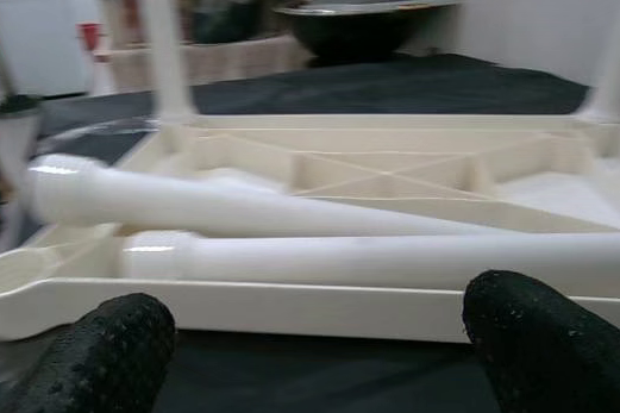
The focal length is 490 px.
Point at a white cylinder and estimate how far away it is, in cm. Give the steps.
Pixel: (74, 189)
Opposite edges: (29, 185), (438, 234)
Size in pixels = √((438 - 29)² + (234 - 185)²) = 412 px
Actual size ≈ 25.8 cm
Depth = focal length × actual size / size in pixels = 490 × 25.8 / 412 = 30.7 cm
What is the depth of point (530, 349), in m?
0.078
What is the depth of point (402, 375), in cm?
25.0
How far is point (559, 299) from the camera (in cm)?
8.1
